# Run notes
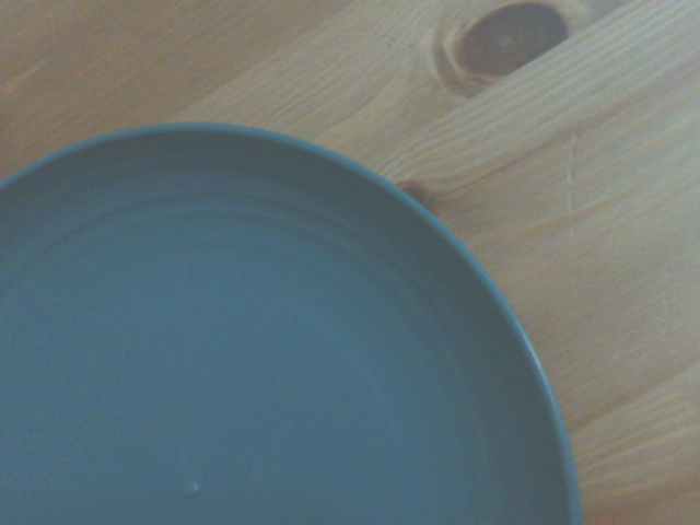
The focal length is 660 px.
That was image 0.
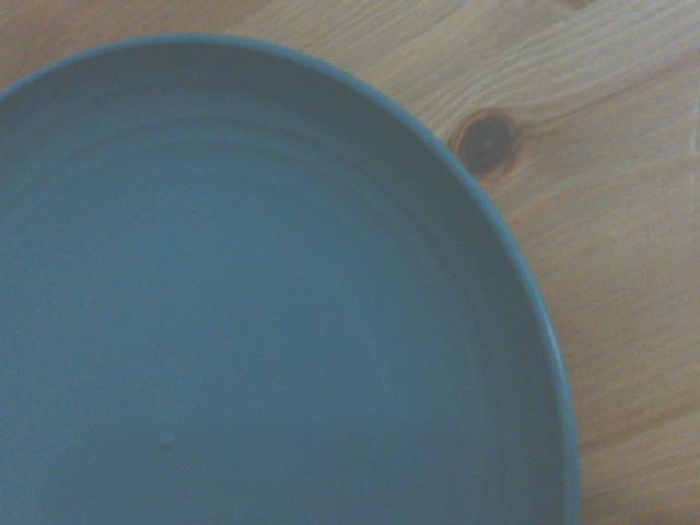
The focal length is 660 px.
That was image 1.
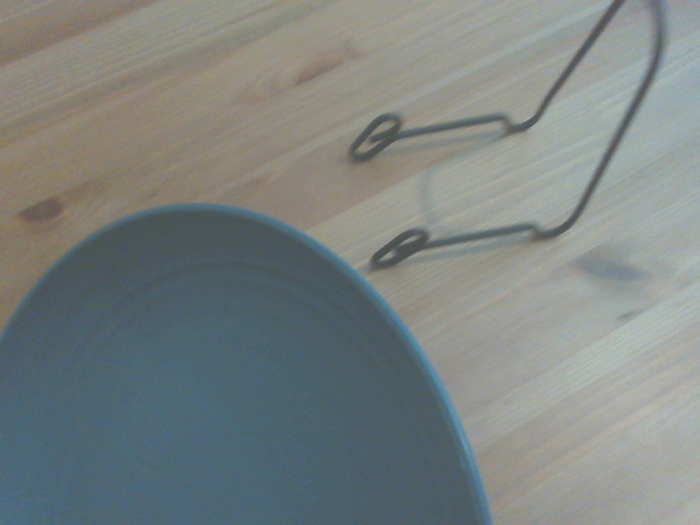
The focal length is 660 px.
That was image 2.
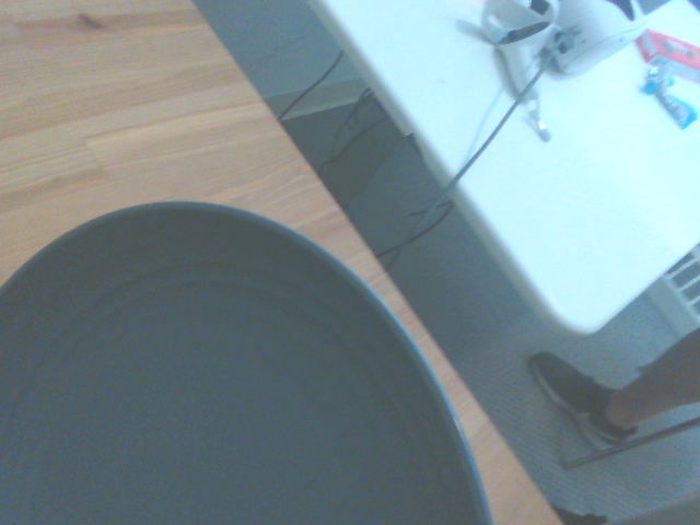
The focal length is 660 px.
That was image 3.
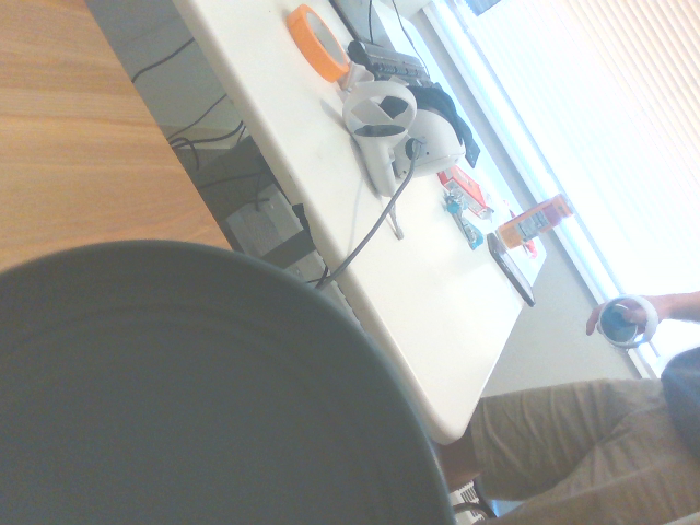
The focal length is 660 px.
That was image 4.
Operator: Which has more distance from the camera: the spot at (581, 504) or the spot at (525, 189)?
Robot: spot at (525, 189)
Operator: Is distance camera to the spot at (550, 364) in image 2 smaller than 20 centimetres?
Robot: No.
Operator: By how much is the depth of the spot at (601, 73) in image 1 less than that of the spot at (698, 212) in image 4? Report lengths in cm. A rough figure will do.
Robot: 165
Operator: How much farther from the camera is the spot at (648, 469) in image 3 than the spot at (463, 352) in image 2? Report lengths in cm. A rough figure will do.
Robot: 130
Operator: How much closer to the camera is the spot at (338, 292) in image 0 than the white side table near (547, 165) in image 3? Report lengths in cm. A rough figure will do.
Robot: 59
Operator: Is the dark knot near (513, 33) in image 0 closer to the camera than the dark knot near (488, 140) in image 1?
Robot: No.
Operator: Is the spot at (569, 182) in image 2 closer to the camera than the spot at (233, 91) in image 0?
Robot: No.
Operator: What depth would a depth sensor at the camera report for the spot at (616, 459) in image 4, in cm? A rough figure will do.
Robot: 108
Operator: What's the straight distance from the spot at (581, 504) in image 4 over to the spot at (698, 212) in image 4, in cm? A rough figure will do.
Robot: 107
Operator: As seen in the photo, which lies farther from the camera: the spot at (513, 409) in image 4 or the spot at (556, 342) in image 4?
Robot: spot at (556, 342) in image 4
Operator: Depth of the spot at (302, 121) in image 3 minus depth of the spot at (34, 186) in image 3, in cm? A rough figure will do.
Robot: 125
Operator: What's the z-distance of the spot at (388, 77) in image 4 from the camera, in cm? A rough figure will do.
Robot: 110
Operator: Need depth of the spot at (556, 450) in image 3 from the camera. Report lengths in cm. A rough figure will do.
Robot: 159
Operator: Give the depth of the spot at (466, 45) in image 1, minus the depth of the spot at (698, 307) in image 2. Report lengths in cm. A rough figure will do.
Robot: -26
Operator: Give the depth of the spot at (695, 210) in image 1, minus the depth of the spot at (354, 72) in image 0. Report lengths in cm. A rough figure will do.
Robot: -6
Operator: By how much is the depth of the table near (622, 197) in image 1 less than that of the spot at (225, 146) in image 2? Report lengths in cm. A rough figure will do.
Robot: 31
